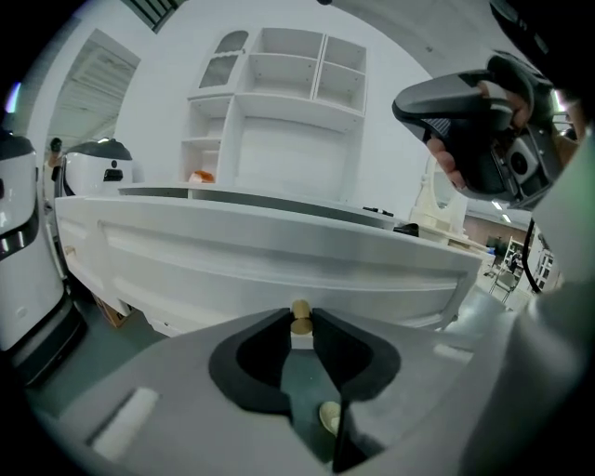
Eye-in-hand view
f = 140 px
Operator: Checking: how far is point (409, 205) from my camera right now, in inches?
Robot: Roughly 38.2 in.
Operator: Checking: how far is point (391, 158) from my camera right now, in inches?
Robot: Roughly 33.4 in.
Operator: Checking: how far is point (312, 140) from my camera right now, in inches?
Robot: Roughly 31.1 in.
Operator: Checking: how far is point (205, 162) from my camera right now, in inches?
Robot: Roughly 29.7 in.
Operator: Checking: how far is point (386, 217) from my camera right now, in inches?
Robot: Roughly 14.1 in.
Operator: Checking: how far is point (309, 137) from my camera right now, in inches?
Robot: Roughly 30.8 in.
